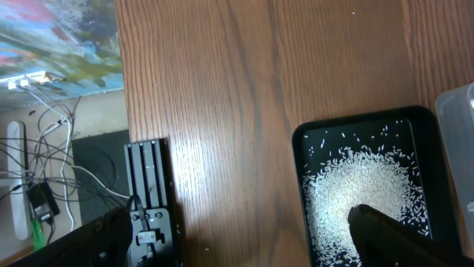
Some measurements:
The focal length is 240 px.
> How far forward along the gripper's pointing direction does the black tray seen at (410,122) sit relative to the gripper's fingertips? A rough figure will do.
24 cm.
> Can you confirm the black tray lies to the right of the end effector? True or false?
True.
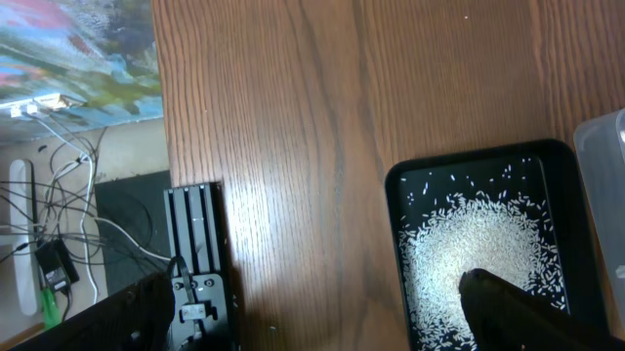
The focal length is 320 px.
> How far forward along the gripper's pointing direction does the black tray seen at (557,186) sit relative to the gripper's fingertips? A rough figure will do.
22 cm.
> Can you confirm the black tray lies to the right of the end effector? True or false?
True.
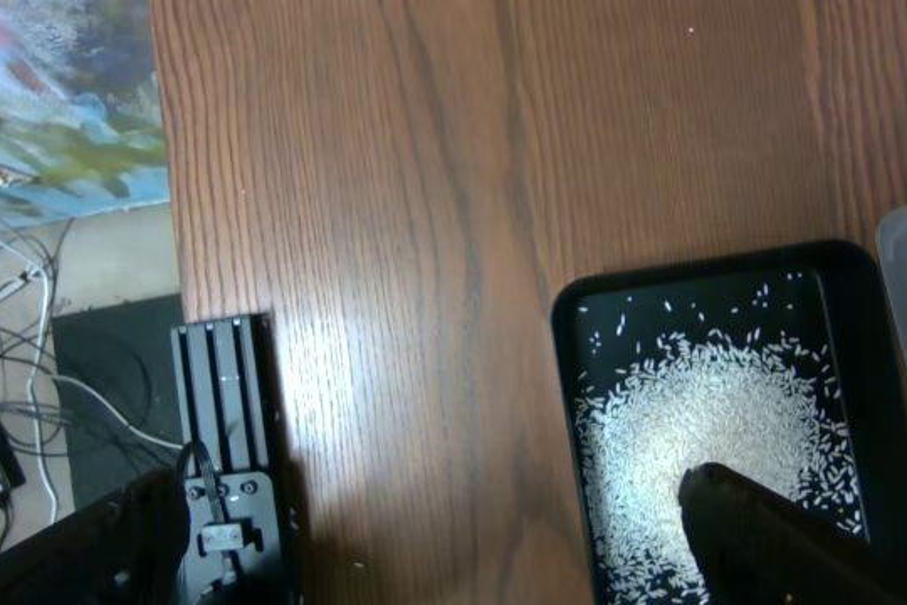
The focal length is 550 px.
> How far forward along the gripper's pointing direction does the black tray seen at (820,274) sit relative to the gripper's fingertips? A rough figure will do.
24 cm.
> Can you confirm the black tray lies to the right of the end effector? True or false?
True.
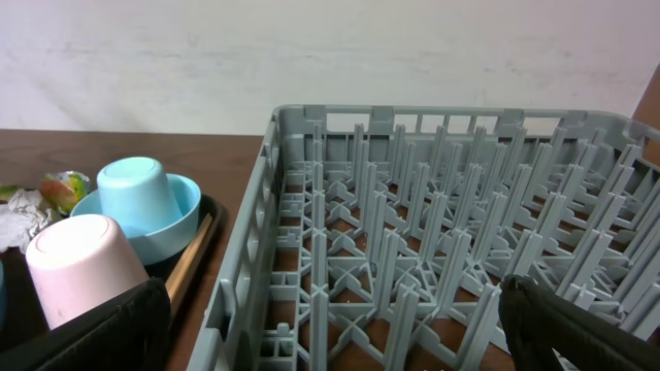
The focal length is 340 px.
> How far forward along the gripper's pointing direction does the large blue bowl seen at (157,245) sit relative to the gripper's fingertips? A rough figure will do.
19 cm.
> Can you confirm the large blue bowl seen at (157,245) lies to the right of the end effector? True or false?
False.
